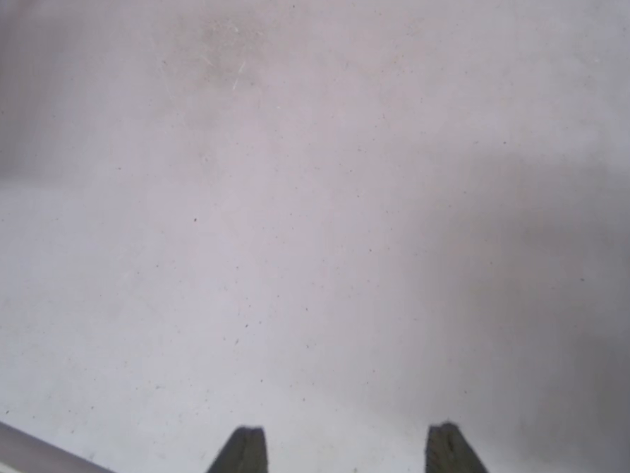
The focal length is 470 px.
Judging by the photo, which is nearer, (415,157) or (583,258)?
(583,258)

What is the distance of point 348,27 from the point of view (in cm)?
20.7

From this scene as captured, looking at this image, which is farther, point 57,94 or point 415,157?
point 57,94

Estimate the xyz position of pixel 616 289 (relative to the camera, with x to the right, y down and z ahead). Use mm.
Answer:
(101, 16, 155)

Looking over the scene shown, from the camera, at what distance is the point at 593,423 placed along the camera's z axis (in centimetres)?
15.2

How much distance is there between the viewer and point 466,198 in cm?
17.7

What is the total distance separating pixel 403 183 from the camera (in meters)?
0.186

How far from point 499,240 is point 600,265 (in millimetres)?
33

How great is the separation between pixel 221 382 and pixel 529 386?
0.115 m

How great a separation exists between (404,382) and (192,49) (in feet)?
0.577

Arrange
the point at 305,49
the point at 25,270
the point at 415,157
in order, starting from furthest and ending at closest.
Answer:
the point at 25,270, the point at 305,49, the point at 415,157

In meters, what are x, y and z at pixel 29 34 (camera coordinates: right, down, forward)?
(-0.164, -0.110, 0.277)

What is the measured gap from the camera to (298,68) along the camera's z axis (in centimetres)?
21.2

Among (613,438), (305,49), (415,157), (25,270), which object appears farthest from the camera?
(25,270)

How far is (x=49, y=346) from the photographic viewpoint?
23.1 cm

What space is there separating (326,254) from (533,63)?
10.8 centimetres

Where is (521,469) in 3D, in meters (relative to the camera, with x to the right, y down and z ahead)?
(0.067, 0.069, 0.157)

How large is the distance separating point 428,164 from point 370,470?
4.14 inches

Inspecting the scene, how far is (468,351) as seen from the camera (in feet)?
0.551

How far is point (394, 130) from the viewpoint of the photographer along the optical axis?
19.1cm

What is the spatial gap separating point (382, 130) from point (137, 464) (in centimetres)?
15.9

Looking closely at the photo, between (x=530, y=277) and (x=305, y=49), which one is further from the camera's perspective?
(x=305, y=49)

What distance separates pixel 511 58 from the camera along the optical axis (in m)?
0.179
